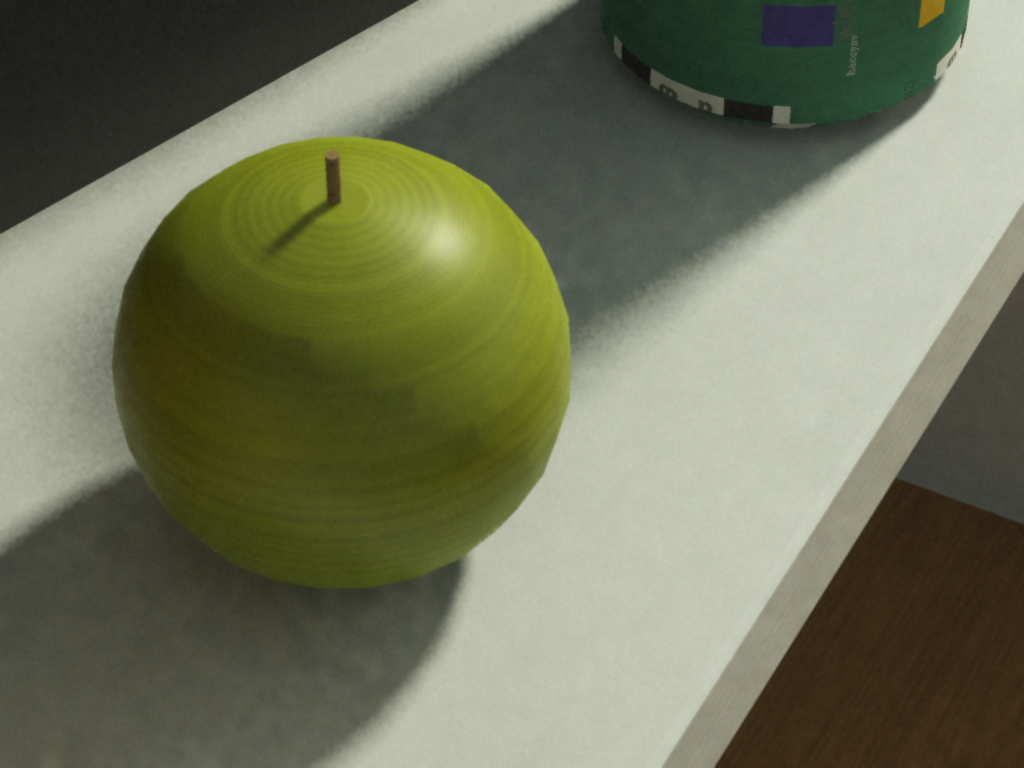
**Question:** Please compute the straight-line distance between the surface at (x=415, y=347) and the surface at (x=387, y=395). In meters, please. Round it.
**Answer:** roughly 0.01 metres

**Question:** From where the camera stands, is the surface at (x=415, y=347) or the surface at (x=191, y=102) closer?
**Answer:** the surface at (x=415, y=347)

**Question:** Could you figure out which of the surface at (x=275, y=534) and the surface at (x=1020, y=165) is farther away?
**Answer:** the surface at (x=1020, y=165)

